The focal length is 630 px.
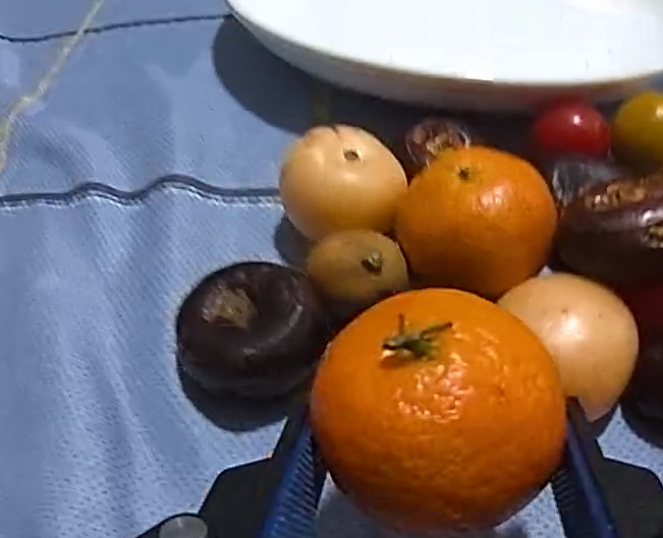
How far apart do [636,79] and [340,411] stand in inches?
7.58

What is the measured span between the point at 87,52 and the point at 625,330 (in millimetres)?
319

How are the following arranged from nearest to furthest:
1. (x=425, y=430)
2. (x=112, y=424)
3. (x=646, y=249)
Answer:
(x=425, y=430)
(x=646, y=249)
(x=112, y=424)

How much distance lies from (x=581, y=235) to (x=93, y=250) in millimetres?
163

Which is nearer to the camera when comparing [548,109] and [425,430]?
[425,430]

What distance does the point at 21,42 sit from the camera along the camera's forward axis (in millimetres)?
351

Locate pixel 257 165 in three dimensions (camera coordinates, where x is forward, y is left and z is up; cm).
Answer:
(24.4, 3.0, 4.1)

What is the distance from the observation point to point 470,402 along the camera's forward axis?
9.3 cm

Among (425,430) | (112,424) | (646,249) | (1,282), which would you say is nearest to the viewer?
(425,430)

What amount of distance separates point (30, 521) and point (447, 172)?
0.495 ft

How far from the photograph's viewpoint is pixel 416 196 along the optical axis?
176 millimetres

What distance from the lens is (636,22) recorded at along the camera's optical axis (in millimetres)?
304

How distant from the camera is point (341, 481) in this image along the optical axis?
0.339 ft

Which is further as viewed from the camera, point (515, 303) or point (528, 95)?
point (528, 95)

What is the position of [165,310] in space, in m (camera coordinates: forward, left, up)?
(0.192, 0.052, -0.013)

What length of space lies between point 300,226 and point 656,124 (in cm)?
13.3

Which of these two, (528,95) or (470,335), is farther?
(528,95)

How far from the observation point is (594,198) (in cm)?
16.2

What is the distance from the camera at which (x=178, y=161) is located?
0.247 metres

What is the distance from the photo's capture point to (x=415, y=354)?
0.098 meters

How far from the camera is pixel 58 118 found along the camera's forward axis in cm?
27.9

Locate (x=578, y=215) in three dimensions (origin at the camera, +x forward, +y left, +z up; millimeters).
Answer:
(160, -67, 15)
